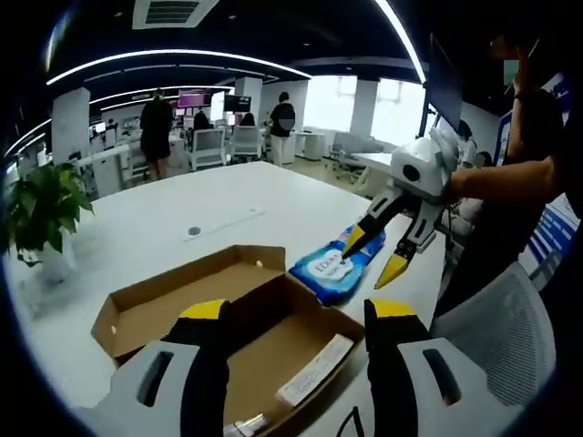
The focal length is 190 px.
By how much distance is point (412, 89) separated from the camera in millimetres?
3334

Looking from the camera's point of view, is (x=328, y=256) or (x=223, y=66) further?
(x=223, y=66)

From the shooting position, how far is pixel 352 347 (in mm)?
203

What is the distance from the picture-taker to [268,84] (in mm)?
5777

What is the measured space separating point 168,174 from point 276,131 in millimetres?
2138

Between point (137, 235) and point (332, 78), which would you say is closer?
point (137, 235)

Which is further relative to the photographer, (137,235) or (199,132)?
(199,132)

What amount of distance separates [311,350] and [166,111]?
284.1cm

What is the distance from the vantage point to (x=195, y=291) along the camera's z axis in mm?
278

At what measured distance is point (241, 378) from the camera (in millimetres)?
190

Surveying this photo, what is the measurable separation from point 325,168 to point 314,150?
33.33 inches

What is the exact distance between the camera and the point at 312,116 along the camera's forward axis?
5.23m

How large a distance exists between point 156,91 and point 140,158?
101.9cm

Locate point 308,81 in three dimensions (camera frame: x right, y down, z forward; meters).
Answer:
(0.307, -4.227, 4.935)

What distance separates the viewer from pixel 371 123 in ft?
14.16

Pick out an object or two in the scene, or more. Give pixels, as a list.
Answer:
- air vent [174,11]
- round cable port [194,230]

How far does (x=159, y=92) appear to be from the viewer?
1.62 meters

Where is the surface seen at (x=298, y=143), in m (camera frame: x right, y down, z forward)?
(-0.005, -1.973, 4.913)
